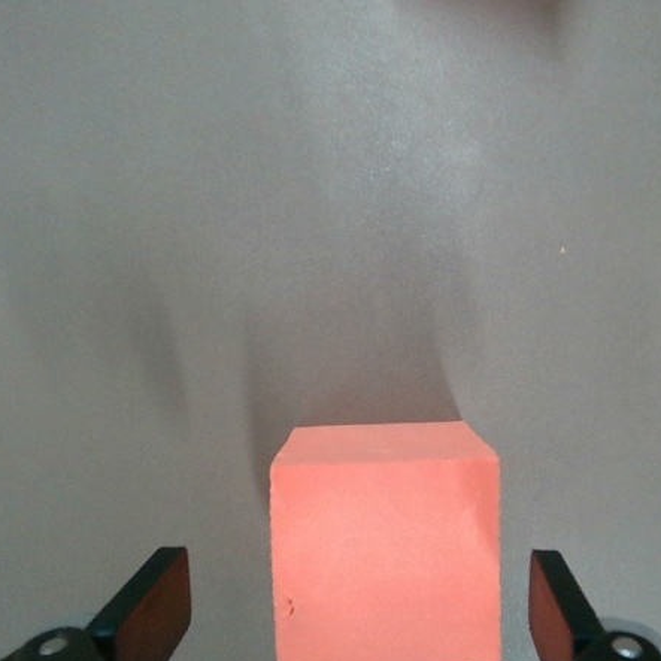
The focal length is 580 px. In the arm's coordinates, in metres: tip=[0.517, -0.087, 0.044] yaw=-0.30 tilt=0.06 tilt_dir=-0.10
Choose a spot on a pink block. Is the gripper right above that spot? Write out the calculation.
Pink block: at (385, 511)
Where the gripper would land: (359, 583)
Offset right in the picture ≈ 0.007 m
Offset up in the picture ≈ 0.024 m
Picture right, in the arm's axes = (cos(yaw), sin(yaw)) = (cos(-0.30), sin(-0.30)) = (0.955, -0.296)
Picture up, in the arm's axes = (-sin(yaw), cos(yaw)) = (0.296, 0.955)
Move = offset right * picture right + offset up * picture up = 0.007 * (0.955, -0.296) + 0.024 * (0.296, 0.955) = (0.014, 0.021) m
Target = tip + move = (0.517, -0.087) + (0.014, 0.021) = (0.531, -0.066) m
Length of the move = sqrt(0.014^2 + 0.021^2) = 0.025 m
Lined up (within 0.02 m)? 0.025 >= 0.02, so no
